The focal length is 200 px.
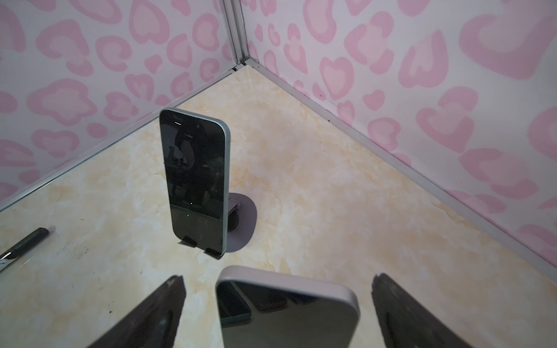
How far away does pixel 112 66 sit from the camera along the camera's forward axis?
38.1 centimetres

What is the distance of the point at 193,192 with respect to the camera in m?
0.20

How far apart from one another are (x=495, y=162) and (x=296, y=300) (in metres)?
0.30

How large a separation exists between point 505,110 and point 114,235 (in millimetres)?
511

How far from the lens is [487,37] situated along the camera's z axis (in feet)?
0.61

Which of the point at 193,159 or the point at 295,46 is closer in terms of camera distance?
the point at 193,159

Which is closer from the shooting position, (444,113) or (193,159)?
(193,159)

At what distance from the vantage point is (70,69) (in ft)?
1.14

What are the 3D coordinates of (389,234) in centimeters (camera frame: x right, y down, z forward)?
(15.3, 7.5, 26.3)

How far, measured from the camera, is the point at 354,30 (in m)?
0.28

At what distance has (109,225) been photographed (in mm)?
298

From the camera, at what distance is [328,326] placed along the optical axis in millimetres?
96

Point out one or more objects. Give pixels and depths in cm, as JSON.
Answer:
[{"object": "phone", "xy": [289, 313], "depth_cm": 9.6}]

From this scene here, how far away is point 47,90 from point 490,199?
71.8 centimetres

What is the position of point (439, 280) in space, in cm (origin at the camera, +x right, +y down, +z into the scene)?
(19.6, 11.8, 23.3)

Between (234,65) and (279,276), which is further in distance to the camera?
(234,65)

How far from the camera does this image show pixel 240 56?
1.686 ft

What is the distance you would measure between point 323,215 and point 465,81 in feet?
0.71
